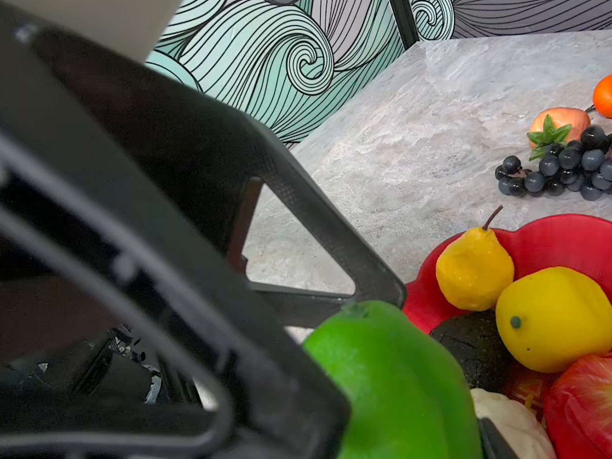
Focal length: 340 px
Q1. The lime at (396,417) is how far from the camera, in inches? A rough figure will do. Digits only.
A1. 2

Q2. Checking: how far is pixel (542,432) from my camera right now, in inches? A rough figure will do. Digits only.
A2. 6

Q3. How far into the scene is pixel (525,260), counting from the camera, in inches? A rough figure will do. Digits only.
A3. 9

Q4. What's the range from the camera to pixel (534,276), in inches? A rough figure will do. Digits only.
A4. 7

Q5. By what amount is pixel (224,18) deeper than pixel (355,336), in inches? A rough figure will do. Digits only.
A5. 23

